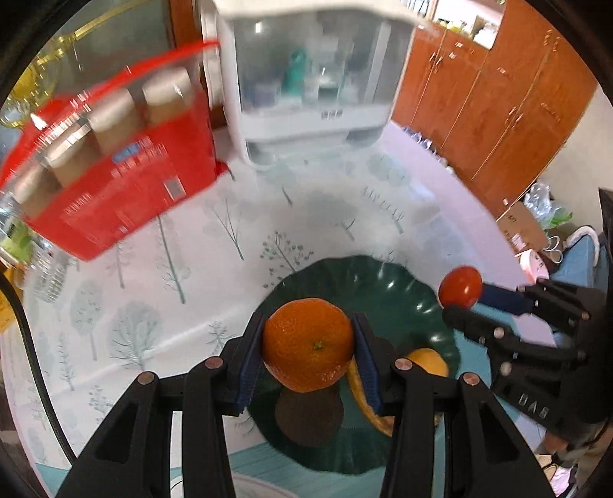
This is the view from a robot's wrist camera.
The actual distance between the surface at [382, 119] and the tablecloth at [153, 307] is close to 421 mm.
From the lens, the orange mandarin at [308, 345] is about 93 mm away.
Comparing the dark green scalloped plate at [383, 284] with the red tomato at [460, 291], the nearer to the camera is the red tomato.
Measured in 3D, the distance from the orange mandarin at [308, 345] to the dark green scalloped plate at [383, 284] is 189 mm.
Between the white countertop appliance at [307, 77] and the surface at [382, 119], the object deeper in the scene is the surface at [382, 119].
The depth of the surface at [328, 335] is 96 mm.
